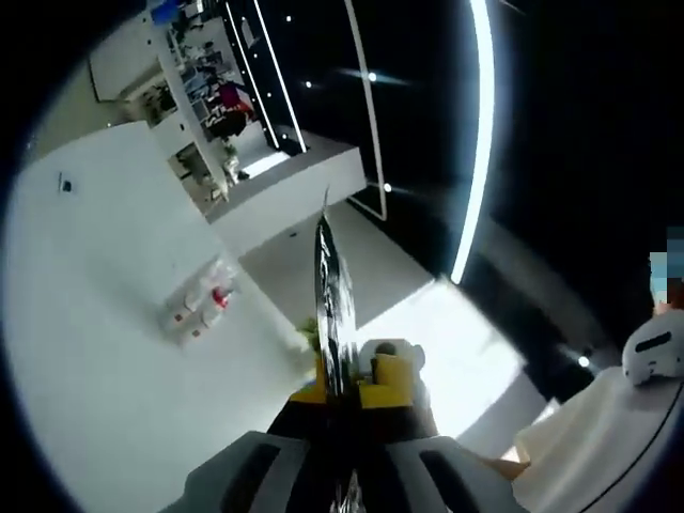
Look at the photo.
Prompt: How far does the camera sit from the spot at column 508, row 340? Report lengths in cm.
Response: Somewhere near 229.8 centimeters.

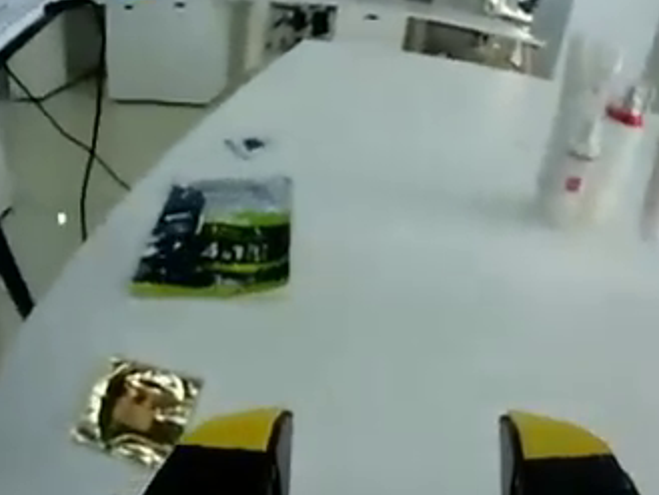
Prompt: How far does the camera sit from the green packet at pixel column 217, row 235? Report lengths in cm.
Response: Somewhere near 33.1 centimeters.

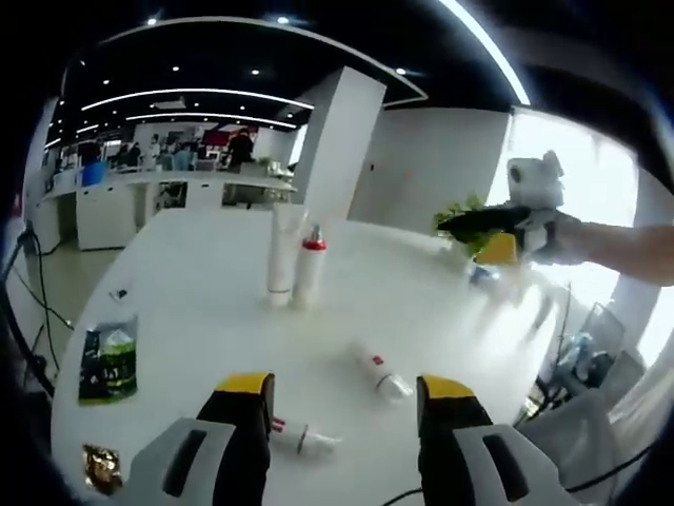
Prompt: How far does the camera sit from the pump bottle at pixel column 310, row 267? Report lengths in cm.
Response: Somewhere near 37.8 centimeters.

